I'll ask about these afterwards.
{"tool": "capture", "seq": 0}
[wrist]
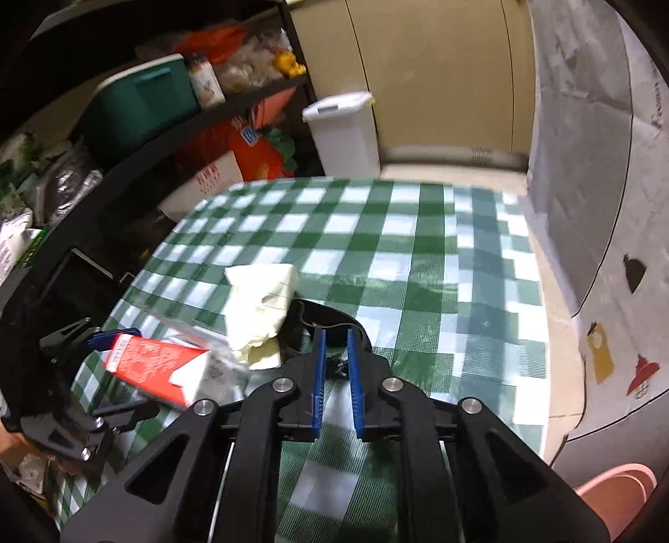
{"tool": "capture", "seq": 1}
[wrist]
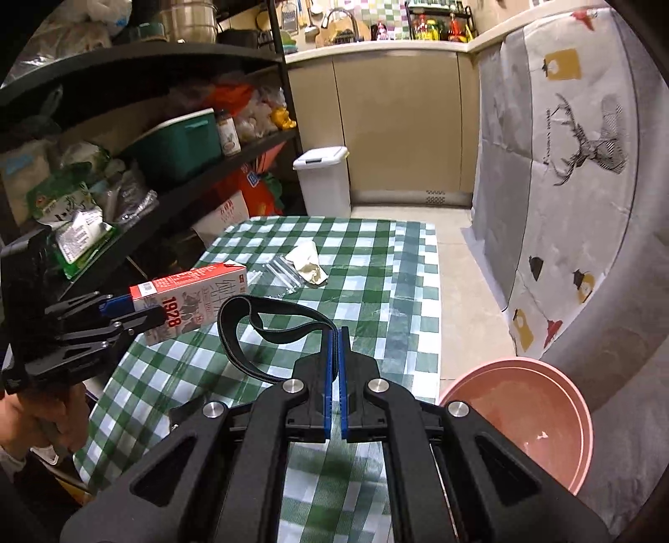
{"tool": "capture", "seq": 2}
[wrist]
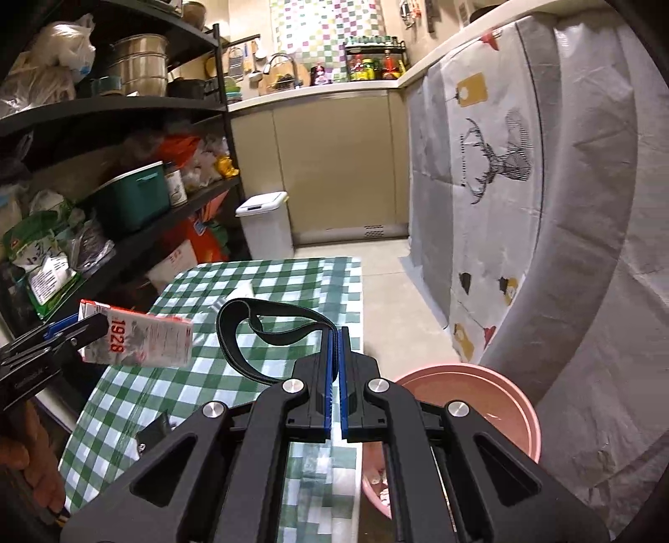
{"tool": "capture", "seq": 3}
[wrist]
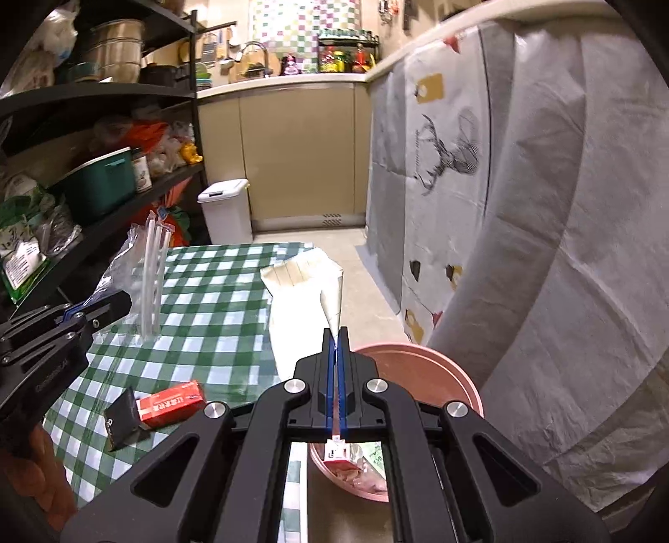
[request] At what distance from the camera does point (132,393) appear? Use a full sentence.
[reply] Seen from the camera, point (132,393) lies at a depth of 9.0 in.
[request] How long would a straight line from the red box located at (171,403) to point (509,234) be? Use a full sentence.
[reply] The red box located at (171,403) and point (509,234) are 18.2 in apart.
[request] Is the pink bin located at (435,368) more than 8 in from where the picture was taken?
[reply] yes
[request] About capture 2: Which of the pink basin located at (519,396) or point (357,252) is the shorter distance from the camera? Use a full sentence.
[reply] From the camera's viewpoint, the closer of the pink basin located at (519,396) and point (357,252) is the pink basin located at (519,396).
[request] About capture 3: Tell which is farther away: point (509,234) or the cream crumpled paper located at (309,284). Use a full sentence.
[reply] Between point (509,234) and the cream crumpled paper located at (309,284), the more distant from the lens is point (509,234).
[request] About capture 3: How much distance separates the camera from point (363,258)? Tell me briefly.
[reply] The range from the camera to point (363,258) is 45.0 in.
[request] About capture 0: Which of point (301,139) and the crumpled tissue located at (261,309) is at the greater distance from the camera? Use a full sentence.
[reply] Given point (301,139) and the crumpled tissue located at (261,309), the farther one from the lens is point (301,139).
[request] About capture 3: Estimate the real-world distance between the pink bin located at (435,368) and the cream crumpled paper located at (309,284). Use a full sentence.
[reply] The distance from the pink bin located at (435,368) to the cream crumpled paper located at (309,284) is 12.1 in.
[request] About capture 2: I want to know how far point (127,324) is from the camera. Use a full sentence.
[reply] From where the picture was taken, point (127,324) is about 6.3 in away.
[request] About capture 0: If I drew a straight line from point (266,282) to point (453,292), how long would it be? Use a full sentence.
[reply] In the real scene, point (266,282) and point (453,292) are separated by 5.2 in, point to point.
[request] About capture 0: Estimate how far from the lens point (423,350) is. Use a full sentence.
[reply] The estimated depth of point (423,350) from the camera is 6.0 in.
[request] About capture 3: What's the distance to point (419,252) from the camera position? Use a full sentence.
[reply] By my estimate, point (419,252) is 24.4 in from the camera.
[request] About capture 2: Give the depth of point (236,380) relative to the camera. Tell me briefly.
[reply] The scene depth at point (236,380) is 12.5 in.
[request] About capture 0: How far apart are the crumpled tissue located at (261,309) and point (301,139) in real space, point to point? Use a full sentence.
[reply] The Euclidean distance from the crumpled tissue located at (261,309) to point (301,139) measures 38.3 in.
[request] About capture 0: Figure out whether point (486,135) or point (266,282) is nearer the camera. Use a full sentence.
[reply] Comparing point (266,282) and point (486,135), the smaller distance from the camera belongs to point (266,282).
